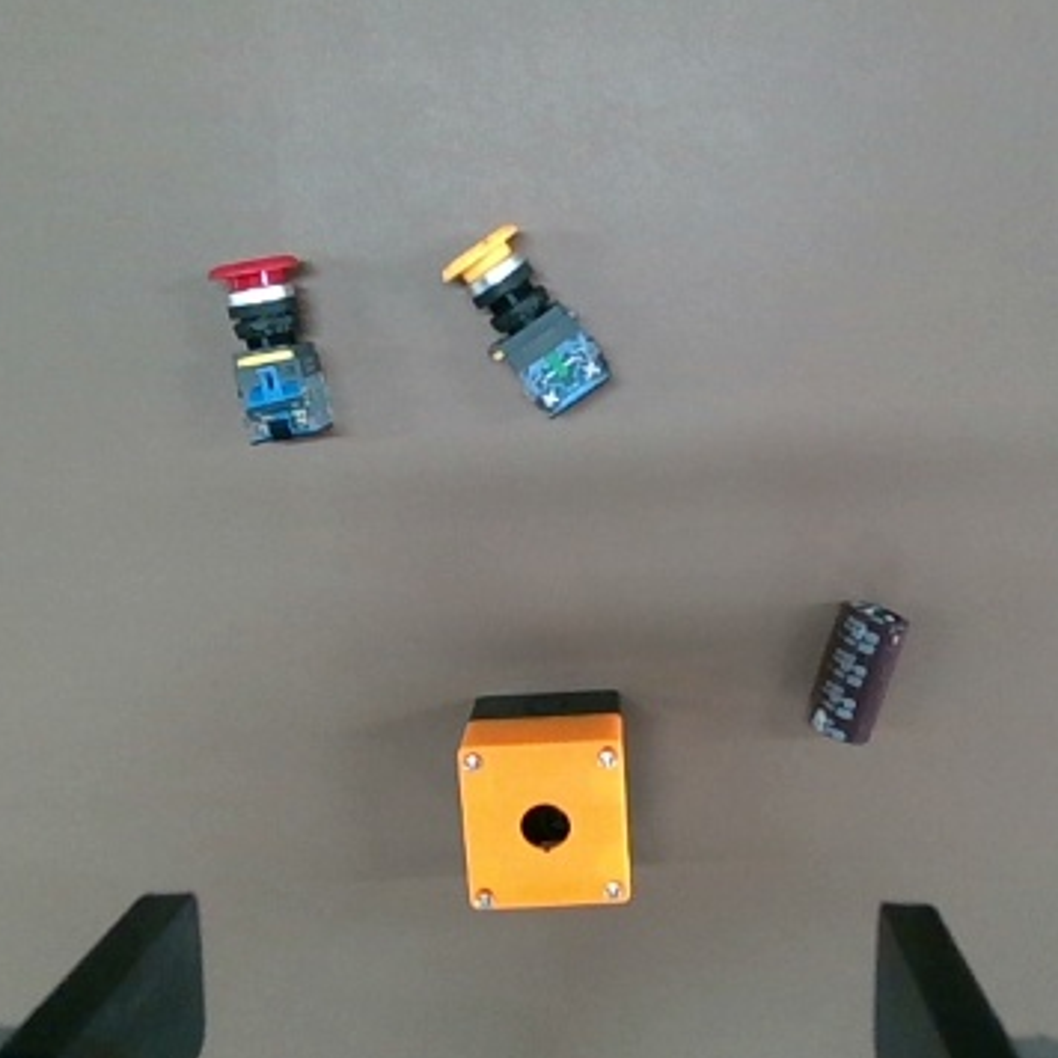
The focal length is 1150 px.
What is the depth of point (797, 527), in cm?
54.4
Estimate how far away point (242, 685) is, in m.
0.557
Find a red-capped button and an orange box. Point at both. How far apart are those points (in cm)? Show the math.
Red-capped button: pixel (277, 268), depth ~ 49.4 cm
Orange box: pixel (542, 759), depth ~ 50.1 cm
Gap in the image plane ~ 24.1 cm
Depth gap = 50.1 - 49.4 = 0.7 cm
Distance = sqrt(gap in the image plane**2 + depth gap**2) = sqrt(24.1**2 + 0.7**2) = 24.1 cm
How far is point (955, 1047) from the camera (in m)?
0.115
